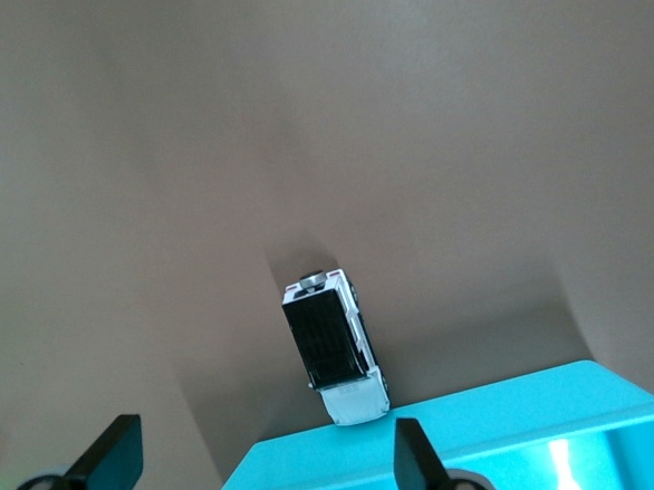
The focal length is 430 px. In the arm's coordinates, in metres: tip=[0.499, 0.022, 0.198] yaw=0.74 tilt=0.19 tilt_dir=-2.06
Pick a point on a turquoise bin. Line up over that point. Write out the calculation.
Turquoise bin: pixel (567, 430)
Where the gripper would land: (323, 313)
Error right in the image ≈ 0.151 m
Error up in the image ≈ -0.051 m
Image right, in the arm's axes = (cos(yaw), sin(yaw)) = (cos(0.74), sin(0.74)) = (0.738, 0.674)
Image up, in the arm's axes = (-sin(yaw), cos(yaw)) = (-0.674, 0.738)
Move = error right × image right + error up × image up = 0.151 × (0.738, 0.674) + (-0.051) × (-0.674, 0.738) = (0.146, 0.064) m
New position = tip + move = (0.499, 0.022) + (0.146, 0.064) = (0.645, 0.086) m
Distance to move = √(0.146² + 0.064²) = 0.159 m
Lined up before the move (within 0.02 m)? 0.159 ≥ 0.02, so no
